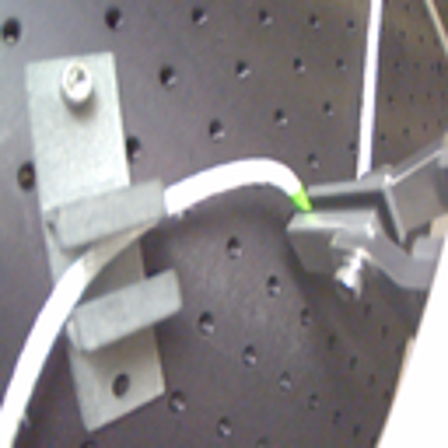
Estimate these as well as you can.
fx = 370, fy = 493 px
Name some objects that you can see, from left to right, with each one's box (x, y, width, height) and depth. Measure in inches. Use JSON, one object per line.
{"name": "gray metal bracket", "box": [28, 52, 136, 378], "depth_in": 4.1}
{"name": "gray metal bracket", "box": [46, 182, 118, 70], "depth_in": 3.2}
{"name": "silver screw", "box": [60, 60, 34, 48], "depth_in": 3.9}
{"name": "gray metal bracket", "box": [66, 270, 116, 84], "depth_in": 3.5}

